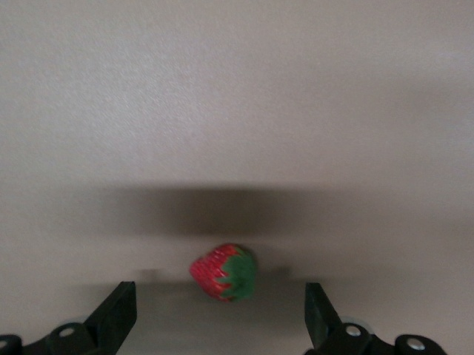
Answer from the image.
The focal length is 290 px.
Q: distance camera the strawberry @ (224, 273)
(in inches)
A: 6 in
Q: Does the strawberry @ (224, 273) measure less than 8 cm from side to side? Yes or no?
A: yes
